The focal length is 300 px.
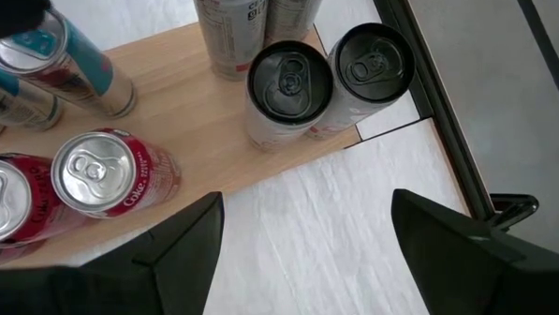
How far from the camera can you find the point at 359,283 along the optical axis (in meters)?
0.374

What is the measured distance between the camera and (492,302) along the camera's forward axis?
2.50 inches

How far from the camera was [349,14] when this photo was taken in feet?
1.364

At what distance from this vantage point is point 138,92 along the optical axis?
0.328 m

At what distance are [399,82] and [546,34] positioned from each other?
1.756m

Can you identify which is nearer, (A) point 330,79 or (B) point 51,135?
(A) point 330,79

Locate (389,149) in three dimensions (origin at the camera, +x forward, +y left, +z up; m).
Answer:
(0.399, -0.145, 0.011)

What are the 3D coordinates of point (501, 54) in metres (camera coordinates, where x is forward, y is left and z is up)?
(1.355, -1.002, 0.463)

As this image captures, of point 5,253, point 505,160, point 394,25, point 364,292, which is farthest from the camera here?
point 505,160

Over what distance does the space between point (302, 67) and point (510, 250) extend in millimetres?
149

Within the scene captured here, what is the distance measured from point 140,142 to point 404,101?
0.333m

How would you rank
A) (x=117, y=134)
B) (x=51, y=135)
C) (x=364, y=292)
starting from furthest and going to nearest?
(x=364, y=292)
(x=51, y=135)
(x=117, y=134)

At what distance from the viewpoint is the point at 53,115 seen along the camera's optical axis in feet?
0.990

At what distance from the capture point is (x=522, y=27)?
54.51 inches

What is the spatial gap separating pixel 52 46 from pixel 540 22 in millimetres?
1902

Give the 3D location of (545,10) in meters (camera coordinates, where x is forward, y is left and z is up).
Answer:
(1.413, -1.248, 0.687)

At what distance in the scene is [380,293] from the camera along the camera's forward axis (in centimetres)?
37.5

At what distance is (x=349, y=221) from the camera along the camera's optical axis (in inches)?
15.06

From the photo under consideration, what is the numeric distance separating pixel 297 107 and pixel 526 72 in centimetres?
165.6

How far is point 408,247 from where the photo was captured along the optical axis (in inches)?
3.75

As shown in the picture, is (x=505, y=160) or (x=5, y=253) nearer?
(x=5, y=253)

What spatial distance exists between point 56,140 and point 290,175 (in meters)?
0.260
